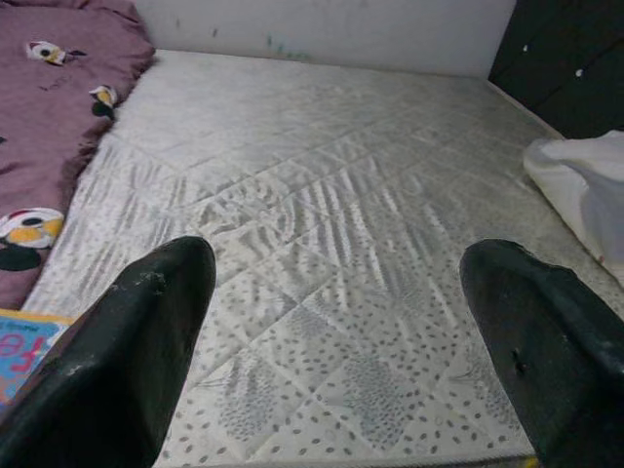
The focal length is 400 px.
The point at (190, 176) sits 29.6 inches from the camera.
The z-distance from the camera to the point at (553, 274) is 2.8 inches.
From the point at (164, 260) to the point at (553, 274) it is 2.9 inches.
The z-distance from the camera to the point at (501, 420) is 17.4 inches.
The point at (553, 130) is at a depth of 46.6 inches.
